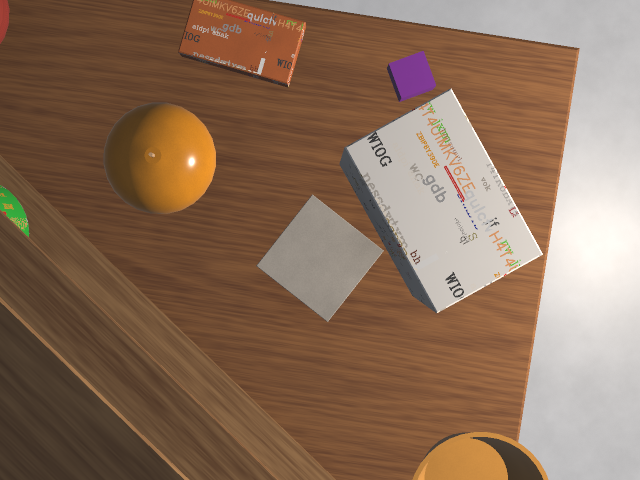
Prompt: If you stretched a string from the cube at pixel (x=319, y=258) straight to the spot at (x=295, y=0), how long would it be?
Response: Around 34.1 inches.

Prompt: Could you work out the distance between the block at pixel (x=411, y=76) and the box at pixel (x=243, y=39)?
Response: Around 4.5 inches.

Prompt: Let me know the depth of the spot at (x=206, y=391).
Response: Around 31.9 inches.

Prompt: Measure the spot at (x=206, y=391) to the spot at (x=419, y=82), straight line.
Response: Around 9.9 inches.

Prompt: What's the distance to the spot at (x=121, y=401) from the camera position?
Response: Around 25.8 inches.

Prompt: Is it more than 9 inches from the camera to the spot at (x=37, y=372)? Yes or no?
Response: Yes.

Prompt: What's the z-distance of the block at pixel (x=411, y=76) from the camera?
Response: Around 31.1 inches.

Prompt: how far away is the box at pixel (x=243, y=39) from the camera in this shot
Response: Around 31.1 inches.

